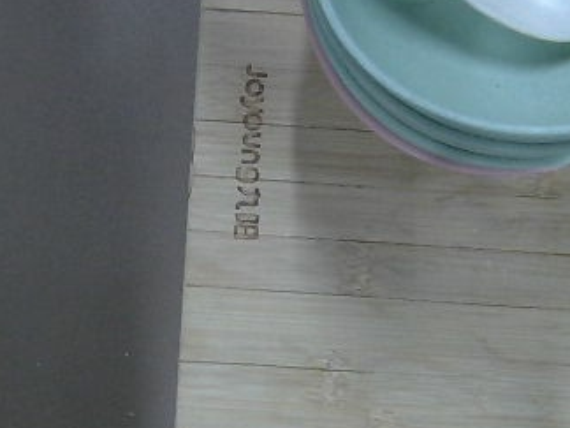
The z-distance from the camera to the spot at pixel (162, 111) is 13.5 inches.
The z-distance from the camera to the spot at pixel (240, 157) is 13.1 inches.
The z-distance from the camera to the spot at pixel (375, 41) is 10.7 inches.
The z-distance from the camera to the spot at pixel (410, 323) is 13.2 inches.
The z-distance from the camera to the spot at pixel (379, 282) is 13.2 inches.
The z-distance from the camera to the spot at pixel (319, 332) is 13.1 inches.
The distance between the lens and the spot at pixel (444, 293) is 13.3 inches.
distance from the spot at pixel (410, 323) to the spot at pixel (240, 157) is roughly 3.8 inches
